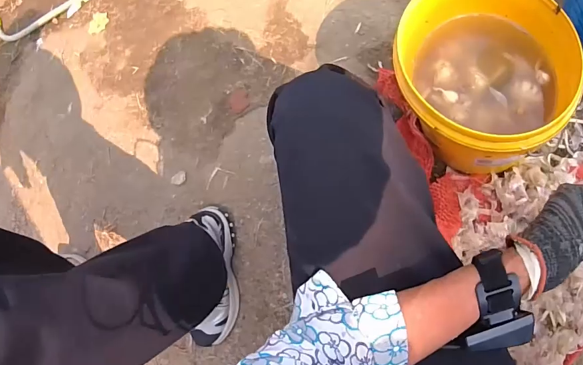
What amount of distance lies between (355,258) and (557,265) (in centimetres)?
16.6

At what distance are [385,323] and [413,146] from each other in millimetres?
451

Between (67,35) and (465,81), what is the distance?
1.316 m

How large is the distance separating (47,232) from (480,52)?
48.51 inches

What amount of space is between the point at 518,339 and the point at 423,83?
0.438 meters

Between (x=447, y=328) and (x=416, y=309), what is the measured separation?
0.032 m

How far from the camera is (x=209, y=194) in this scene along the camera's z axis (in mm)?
869

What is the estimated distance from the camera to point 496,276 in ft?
0.917

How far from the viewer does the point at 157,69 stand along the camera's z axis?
1025 mm

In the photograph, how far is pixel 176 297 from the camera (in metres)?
0.576

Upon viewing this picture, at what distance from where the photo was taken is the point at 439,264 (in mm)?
331

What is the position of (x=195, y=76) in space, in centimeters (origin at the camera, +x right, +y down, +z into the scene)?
(-23.7, -26.2, 96.9)

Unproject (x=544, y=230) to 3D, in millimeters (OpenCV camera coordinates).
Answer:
(201, 36, 280)

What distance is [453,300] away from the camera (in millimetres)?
284

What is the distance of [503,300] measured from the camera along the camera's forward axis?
0.918 feet

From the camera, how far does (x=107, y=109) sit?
1.084 m

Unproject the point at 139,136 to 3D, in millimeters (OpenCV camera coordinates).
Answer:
(-391, -119, 1004)

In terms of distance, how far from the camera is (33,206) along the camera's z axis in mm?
1172
